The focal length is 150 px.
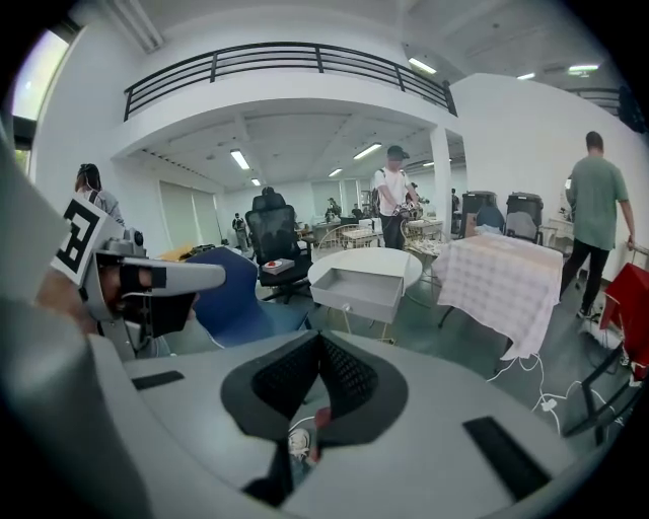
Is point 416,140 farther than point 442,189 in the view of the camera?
Yes

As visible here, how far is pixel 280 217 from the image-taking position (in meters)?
1.583

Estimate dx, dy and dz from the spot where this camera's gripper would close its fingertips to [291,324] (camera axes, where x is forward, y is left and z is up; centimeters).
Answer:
(58.5, 15.0, -26.9)

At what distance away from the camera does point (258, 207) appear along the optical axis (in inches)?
59.19

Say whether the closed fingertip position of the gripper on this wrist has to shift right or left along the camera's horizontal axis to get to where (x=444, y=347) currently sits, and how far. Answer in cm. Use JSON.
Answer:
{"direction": "right", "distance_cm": 82.8}

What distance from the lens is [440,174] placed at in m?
2.300

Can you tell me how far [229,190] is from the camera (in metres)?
5.083

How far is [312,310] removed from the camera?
142.9cm

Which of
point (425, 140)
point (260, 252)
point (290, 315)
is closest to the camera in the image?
point (290, 315)

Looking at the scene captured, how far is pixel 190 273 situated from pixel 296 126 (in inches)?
135.48

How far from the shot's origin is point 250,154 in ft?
10.377

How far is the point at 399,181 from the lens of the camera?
5.270ft

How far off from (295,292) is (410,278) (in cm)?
128.6

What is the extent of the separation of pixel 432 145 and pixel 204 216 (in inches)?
264.18

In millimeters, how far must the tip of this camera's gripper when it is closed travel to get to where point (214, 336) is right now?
800

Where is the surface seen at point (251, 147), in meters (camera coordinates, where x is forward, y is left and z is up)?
(2.858, 1.644, 2.505)

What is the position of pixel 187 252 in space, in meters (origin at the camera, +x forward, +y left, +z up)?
(2.685, 2.986, 0.103)

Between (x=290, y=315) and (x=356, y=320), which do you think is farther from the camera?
(x=356, y=320)

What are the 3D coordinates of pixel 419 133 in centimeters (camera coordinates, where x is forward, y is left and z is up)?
(273.3, -227.8, 299.1)

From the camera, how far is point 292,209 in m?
1.623

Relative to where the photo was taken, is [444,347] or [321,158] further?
[321,158]

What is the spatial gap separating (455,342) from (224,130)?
3968mm

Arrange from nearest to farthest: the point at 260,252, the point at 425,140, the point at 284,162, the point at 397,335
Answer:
the point at 397,335 → the point at 260,252 → the point at 425,140 → the point at 284,162

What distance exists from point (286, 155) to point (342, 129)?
75.12 inches

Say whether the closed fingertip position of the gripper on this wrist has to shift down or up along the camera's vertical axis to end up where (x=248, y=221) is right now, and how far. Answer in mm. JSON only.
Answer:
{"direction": "up", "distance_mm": 427}

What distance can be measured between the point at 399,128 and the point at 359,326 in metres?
4.004

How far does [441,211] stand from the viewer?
250.6cm
